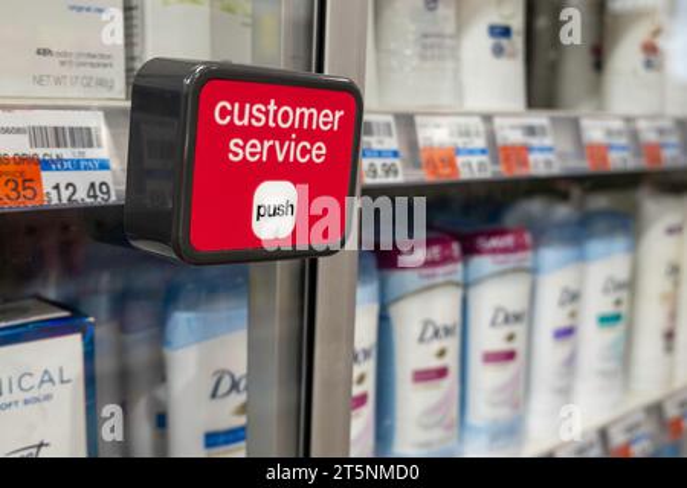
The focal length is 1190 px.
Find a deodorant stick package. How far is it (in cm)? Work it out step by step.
Location: (551, 308)
Opposite edges: (548, 436), (551, 202)
Size in the image = sqrt((551 - 548)**2 + (436 - 202)**2) = 234 px
Real size ~ 16.7 cm
Depth = focal length * real size / size in the image = 1190 * 16.7 / 234 = 84.9 cm
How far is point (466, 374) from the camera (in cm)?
80.9
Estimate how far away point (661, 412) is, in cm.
96.0
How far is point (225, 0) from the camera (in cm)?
64.1
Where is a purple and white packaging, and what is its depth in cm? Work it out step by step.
Location: (493, 340)
Opposite edges: (490, 453), (499, 231)
Size in the image = sqrt((499 - 490)**2 + (453 - 231)**2) = 222 px
Real size ~ 15.0 cm
Depth = focal length * real size / size in the image = 1190 * 15.0 / 222 = 80.4 cm
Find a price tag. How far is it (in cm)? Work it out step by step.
Location: (454, 147)
Opposite edges: (416, 125), (490, 168)
Size in the image = sqrt((490 - 416)**2 + (168 - 125)**2) = 86 px
Real size ~ 5.1 cm
Depth = focal length * real size / size in the image = 1190 * 5.1 / 86 = 70.6 cm
